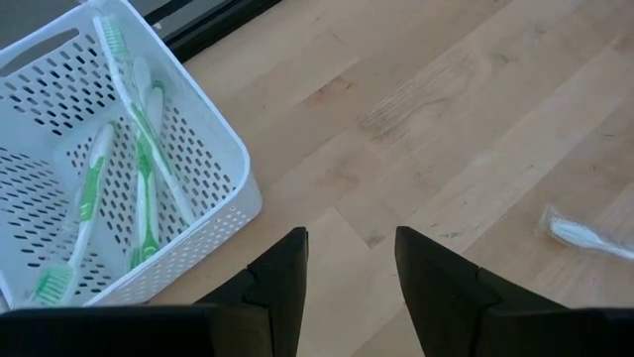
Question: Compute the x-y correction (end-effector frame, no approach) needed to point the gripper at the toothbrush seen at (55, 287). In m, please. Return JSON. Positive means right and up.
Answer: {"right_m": -0.153, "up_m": -0.056}

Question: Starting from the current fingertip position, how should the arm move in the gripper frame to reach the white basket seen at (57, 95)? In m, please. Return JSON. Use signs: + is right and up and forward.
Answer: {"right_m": -0.225, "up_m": 0.033, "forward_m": 0.171}

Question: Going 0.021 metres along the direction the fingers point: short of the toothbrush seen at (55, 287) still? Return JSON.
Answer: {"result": true}

